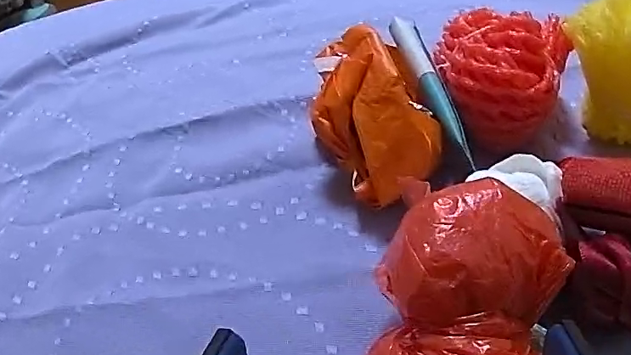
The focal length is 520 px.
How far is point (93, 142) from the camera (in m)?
0.225
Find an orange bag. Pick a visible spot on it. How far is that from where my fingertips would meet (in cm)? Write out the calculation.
Where the fingertips would meet: pixel (392, 340), depth ≈ 13.1 cm
Orange bag: pixel (369, 122), depth ≈ 17.4 cm
Forward = object depth − fingertip depth = 17.4 − 13.1 = 4.3 cm
Right of the fingertips ≈ -0.8 cm
Down from the fingertips ≈ -6.2 cm
Distance = √(forward² + right² + down²) = √(4.3² + (-0.8)² + (-6.2)²) = 7.6 cm
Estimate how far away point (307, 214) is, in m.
0.188
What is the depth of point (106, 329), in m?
0.152
